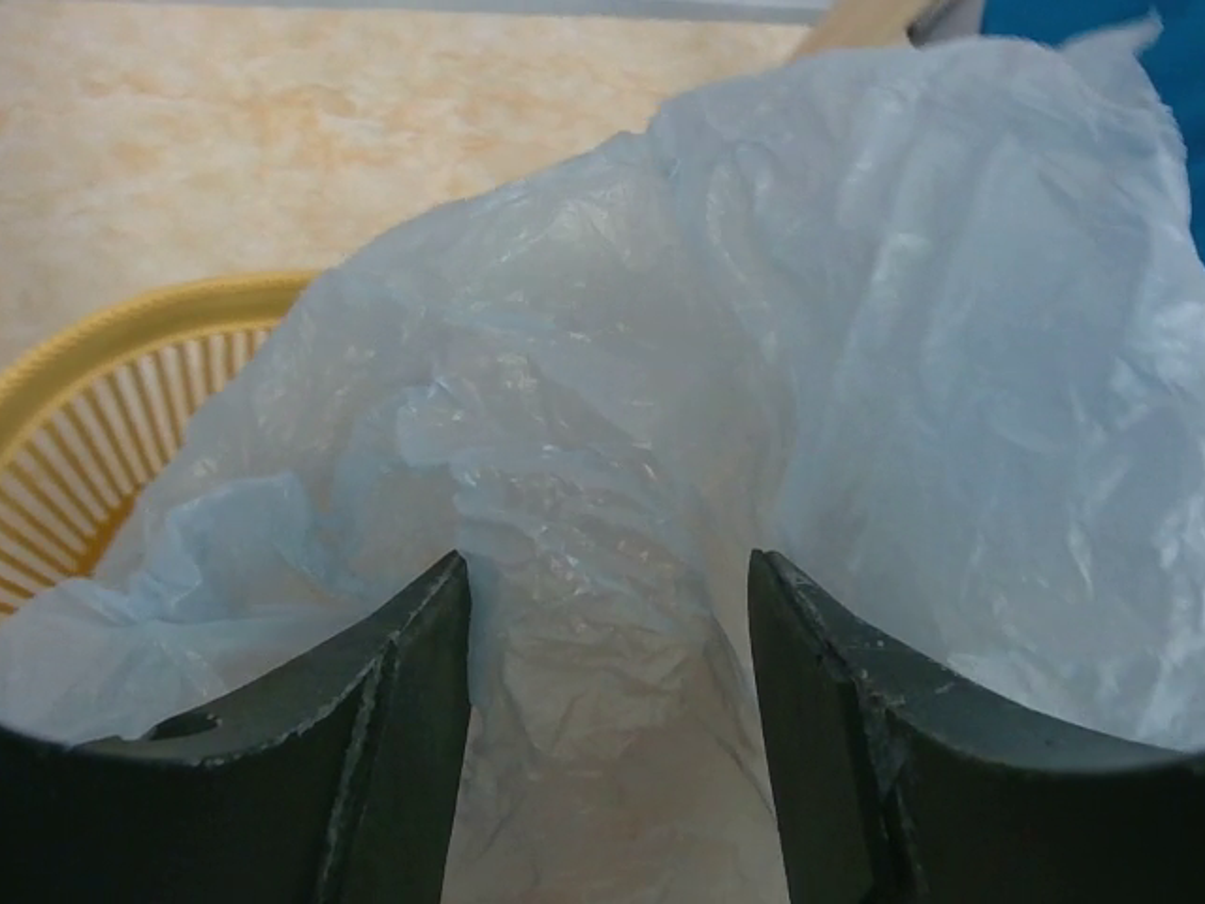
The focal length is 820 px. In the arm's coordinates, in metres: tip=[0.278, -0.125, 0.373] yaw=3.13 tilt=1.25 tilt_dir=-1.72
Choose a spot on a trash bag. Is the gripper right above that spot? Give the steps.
Trash bag: at (831, 330)
Spot straight below the gripper: (613, 557)
Error right in the picture ≈ 0.034 m
Error up in the picture ≈ 0.041 m
Picture right, in the arm's axes = (cos(yaw), sin(yaw)) = (cos(3.13), sin(3.13)) = (-1.000, 0.012)
Picture up, in the arm's axes = (-sin(yaw), cos(yaw)) = (-0.012, -1.000)
Move = error right × picture right + error up × picture up = 0.034 × (-1.000, 0.012) + 0.041 × (-0.012, -1.000) = (-0.034, -0.041) m
Target = tip + move = (0.278, -0.125) + (-0.034, -0.041) = (0.244, -0.166) m
Length of the move = √((-0.034)² + (-0.041)²) = 0.053 m
Lined up (within 0.02 m)? 0.053 ≥ 0.02, so no
